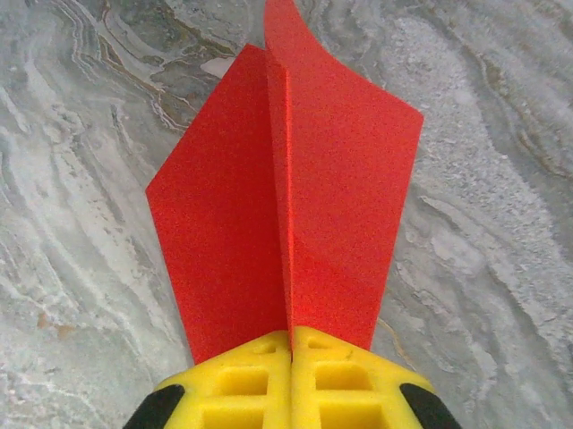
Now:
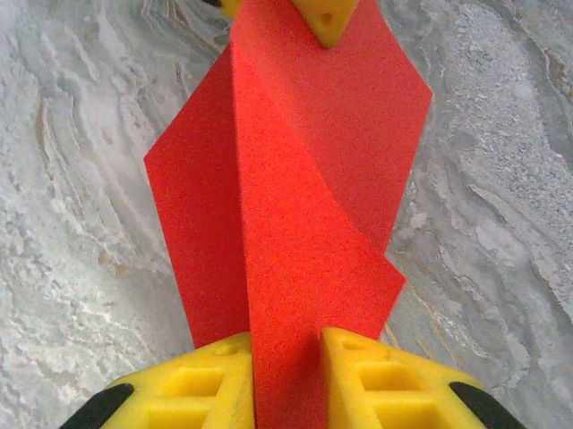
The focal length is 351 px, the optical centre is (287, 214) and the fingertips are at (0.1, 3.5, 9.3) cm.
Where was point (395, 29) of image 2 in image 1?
[333, 50]
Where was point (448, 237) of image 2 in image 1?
[404, 252]
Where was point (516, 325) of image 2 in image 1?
[480, 334]
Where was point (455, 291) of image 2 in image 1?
[416, 307]
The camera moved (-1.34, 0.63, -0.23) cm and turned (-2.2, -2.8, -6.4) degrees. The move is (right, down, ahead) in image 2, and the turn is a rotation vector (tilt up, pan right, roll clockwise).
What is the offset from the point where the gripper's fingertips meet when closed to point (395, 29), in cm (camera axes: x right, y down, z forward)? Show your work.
Same point in image 1: (333, 50)
Lens distortion: small
With the camera's turn undone = (333, 50) rotated by (2.2, 2.8, 6.4) degrees = (371, 39)
Shift in x = 371 - 395 = -24 px
Pixels from centre = 371 - 287 = 84 px
Depth = (focal length * move right - pixels from centre * move ahead) / shift = (351 * (-1.34) - 84 * (-0.23)) / (-24) = (-470.34 - (-19.32)) / (-24) = -451.02 / (-24) = 18.8 cm
Right of the camera = (x - centre x) * depth / focal length = (395 - 287) * 18.8 / 351 = 5.8 cm
Down from the camera = (y - centre y) * depth / focal length = (29 - 214) * 18.8 / 351 = -9.9 cm
Offset = (right, down, depth) - fingertips = (5.8, -9.9, 18.8) - (0.1, 3.5, 9.3) = (5.7, -13.4, 9.5) cm
Would closing now pinch that exact spot? no
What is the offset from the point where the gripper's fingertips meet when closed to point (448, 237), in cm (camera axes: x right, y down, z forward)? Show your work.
Same point in image 1: (404, 252)
Lens distortion: small
With the camera's turn undone = (404, 252) rotated by (2.2, 2.8, 6.4) degrees = (419, 253)
Shift in x = 419 - 448 = -29 px
Pixels from centre = 419 - 287 = 132 px
Depth = (focal length * move right - pixels from centre * move ahead) / shift = (351 * (-1.34) - 132 * (-0.23)) / (-29) = (-470.34 - (-30.36)) / (-29) = -439.98 / (-29) = 15.2 cm
Right of the camera = (x - centre x) * depth / focal length = (448 - 287) * 15.2 / 351 = 7.0 cm
Down from the camera = (y - centre y) * depth / focal length = (237 - 214) * 15.2 / 351 = 1.0 cm
Offset = (right, down, depth) - fingertips = (7.0, 1.0, 15.2) - (0.1, 3.5, 9.3) = (6.9, -2.5, 5.9) cm
Would closing now pinch that exact spot? no
